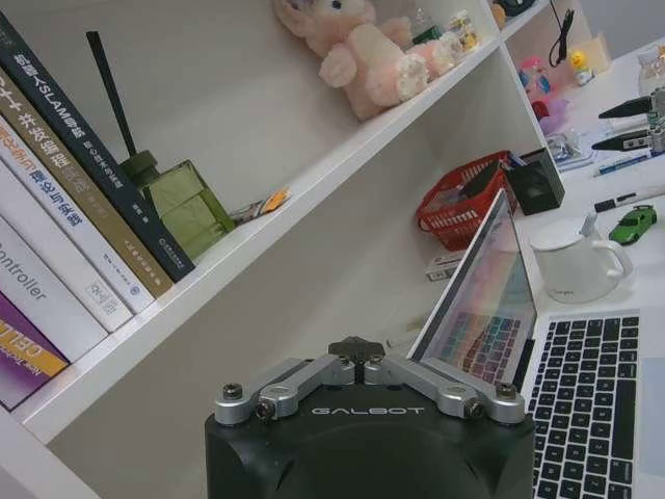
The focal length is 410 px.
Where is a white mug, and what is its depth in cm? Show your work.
Position in the image: (575, 261)
Endpoints: (564, 217), (597, 298)
Span in pixels = sqrt((597 - 564)^2 + (298 - 217)^2) = 87 px
Actual span ≈ 12.0 cm
Depth = focal length * actual span / span in pixels = 410 * 12.0 / 87 = 56.6 cm
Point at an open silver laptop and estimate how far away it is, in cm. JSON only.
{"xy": [488, 303], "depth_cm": 42.9}
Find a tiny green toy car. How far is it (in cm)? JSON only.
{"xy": [633, 224], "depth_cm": 62.4}
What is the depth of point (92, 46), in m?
0.418
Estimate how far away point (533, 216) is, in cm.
85.1
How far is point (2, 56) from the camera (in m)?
0.289
